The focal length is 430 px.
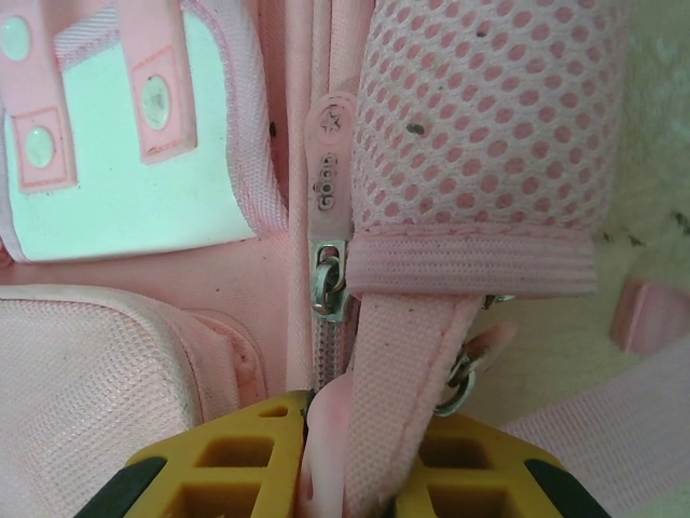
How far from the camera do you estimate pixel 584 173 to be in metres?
0.061

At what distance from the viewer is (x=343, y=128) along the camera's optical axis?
0.094m

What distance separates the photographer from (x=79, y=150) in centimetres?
14.1

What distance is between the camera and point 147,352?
102 millimetres

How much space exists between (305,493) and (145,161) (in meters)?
0.107

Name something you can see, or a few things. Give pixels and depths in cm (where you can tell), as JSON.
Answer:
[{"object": "mesh side pocket", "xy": [484, 119]}, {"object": "white panel", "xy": [119, 205], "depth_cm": 13.6}]

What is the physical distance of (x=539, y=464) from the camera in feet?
0.203

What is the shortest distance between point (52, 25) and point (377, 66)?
0.131m

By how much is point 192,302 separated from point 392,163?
0.095 meters

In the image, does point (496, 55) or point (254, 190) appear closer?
point (496, 55)

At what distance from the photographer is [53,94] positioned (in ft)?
0.464

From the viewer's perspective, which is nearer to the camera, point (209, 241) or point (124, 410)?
point (124, 410)

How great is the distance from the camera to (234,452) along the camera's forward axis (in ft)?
0.238

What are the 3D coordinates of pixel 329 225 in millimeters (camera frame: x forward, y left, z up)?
(94, 3, 7)

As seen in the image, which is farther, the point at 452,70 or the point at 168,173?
the point at 168,173

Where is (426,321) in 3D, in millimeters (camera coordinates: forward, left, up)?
(61, -12, -9)

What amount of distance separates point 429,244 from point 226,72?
0.259ft

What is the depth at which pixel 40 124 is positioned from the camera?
0.476ft
